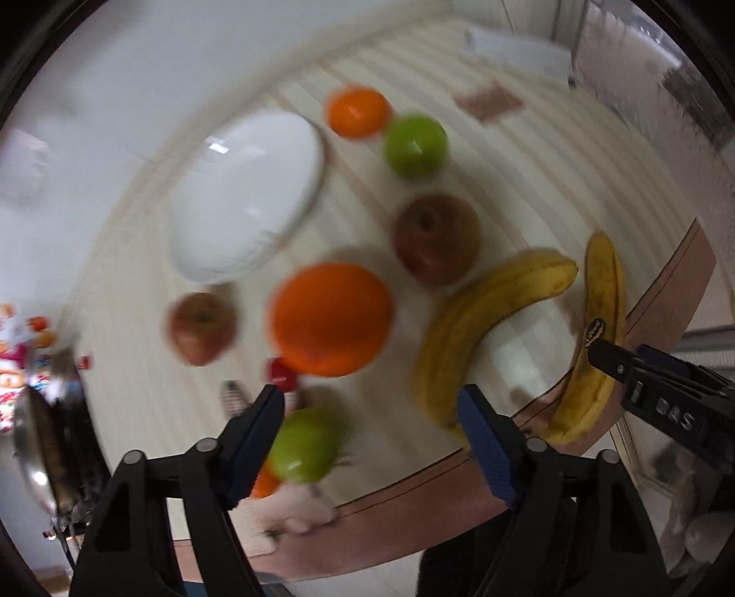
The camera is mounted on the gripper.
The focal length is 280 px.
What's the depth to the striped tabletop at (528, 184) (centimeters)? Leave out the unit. 19.6
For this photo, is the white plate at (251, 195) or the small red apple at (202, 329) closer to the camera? small red apple
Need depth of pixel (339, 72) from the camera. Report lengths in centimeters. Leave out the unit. 27.0
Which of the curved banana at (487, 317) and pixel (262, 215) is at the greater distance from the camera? pixel (262, 215)
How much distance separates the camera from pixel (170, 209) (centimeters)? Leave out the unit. 30.8
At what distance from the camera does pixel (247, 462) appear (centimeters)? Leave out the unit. 6.8
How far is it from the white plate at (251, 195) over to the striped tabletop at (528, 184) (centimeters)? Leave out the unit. 27.1
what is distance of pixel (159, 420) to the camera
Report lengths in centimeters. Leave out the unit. 26.0
